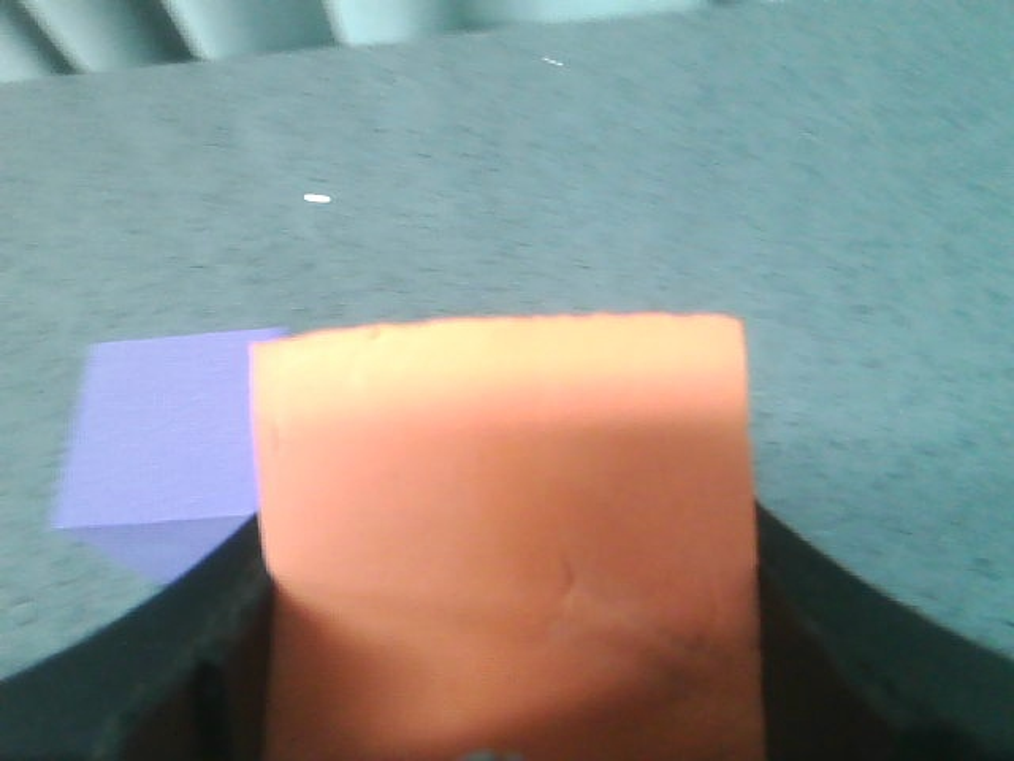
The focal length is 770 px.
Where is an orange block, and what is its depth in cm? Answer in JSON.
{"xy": [509, 527], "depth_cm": 8.4}
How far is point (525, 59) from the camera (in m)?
0.38
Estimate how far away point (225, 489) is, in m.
0.21
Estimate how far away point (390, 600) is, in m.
0.08
